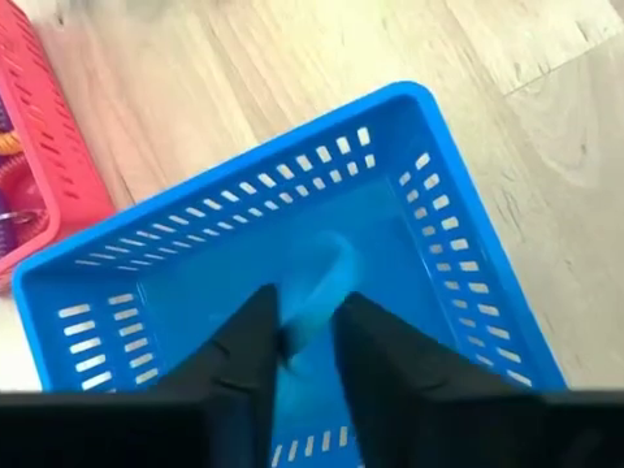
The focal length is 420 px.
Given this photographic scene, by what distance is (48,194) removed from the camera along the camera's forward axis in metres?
0.138

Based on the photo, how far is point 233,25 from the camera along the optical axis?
0.183 m

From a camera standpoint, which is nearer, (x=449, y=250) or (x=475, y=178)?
(x=449, y=250)

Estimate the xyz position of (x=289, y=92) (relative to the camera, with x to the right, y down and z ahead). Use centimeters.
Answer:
(-1.0, -6.0, 17.7)

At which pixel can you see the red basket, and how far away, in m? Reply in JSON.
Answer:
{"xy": [51, 169], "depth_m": 0.147}

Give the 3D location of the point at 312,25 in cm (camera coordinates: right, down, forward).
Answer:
(0.0, -8.8, 17.7)

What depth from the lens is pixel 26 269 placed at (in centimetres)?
13.2

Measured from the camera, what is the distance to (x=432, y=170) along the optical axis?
12.8cm

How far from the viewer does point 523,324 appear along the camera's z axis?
0.371 feet

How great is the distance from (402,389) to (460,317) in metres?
0.103

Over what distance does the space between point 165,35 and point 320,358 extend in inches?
6.24

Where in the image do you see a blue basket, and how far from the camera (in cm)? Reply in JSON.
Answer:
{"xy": [220, 228], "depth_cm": 16.9}

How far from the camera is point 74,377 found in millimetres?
144

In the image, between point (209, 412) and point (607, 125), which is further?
point (607, 125)

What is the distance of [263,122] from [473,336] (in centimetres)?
11.6

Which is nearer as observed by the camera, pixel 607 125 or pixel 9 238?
pixel 607 125

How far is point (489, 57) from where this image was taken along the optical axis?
16.7 cm

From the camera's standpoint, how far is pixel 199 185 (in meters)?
0.123

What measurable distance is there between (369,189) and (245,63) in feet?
0.254
